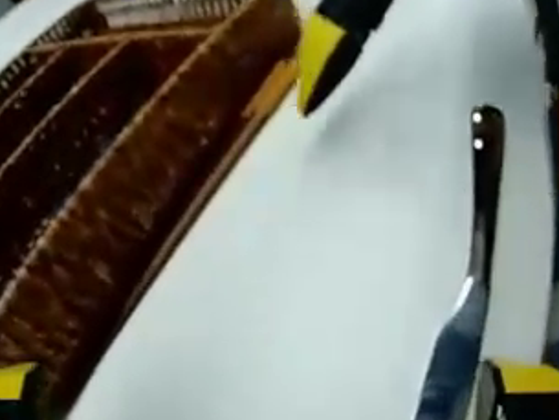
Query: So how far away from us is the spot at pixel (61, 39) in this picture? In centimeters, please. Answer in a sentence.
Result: I'd estimate 33.1 cm.
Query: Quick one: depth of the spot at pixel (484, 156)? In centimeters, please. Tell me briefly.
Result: Looks like 16.7 cm.
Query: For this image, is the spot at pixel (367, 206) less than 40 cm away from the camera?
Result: yes
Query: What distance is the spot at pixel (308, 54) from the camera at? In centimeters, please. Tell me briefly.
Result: 17.3 cm, roughly.
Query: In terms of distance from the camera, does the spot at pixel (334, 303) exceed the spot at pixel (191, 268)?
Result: no
